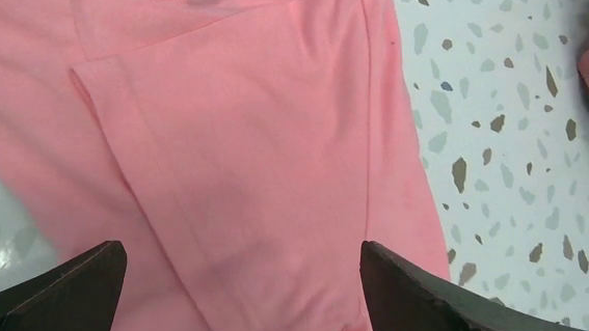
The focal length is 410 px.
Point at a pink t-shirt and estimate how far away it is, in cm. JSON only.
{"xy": [199, 108], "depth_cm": 21.6}
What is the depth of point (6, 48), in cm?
18.3
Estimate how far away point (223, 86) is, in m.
0.222
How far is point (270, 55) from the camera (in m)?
0.235
